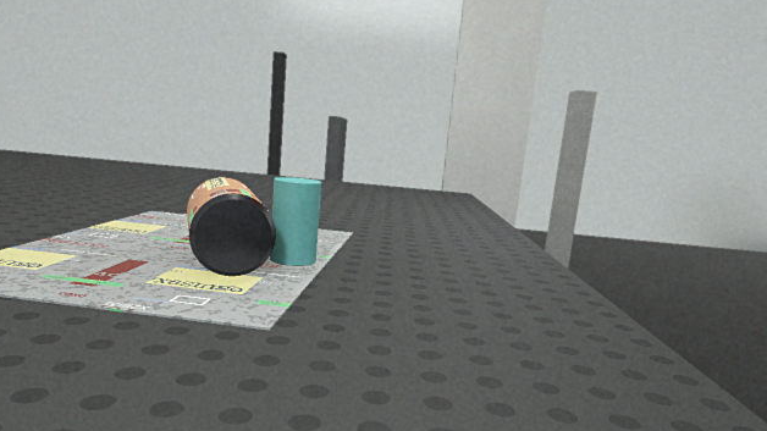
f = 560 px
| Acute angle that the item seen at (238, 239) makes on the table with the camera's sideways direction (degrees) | 70 |
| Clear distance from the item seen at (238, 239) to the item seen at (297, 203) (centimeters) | 0.5 |
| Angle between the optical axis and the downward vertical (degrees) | 82 |
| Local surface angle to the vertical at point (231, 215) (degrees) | 0 |
